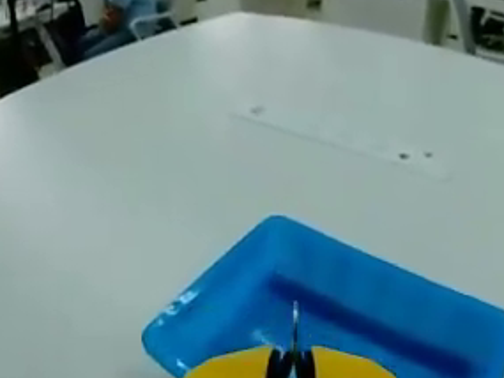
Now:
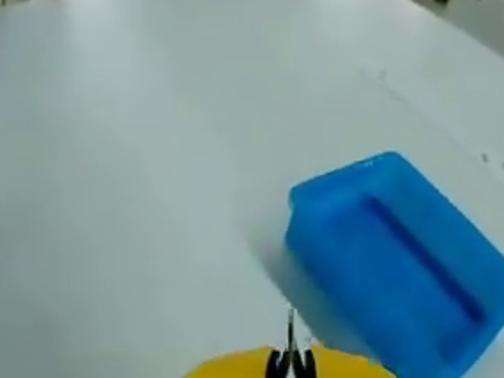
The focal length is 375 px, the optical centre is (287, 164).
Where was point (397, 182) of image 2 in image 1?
[294, 249]
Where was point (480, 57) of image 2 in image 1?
[364, 45]
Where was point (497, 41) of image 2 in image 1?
[383, 21]
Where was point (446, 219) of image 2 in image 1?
[372, 275]
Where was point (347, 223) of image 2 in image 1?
[251, 324]
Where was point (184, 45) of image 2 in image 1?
[34, 162]
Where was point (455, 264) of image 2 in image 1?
[407, 320]
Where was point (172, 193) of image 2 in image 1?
[43, 357]
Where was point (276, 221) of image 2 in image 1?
hidden
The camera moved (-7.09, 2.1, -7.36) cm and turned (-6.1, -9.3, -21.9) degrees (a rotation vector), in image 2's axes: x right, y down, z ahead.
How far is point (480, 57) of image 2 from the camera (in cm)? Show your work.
Same point in image 1: (364, 45)
Lens distortion: too large to triangulate
Depth by eye ≈ 79.5 cm
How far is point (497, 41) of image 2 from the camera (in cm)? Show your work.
Same point in image 1: (383, 21)
Lens distortion: too large to triangulate
Depth by eye ≈ 213.6 cm
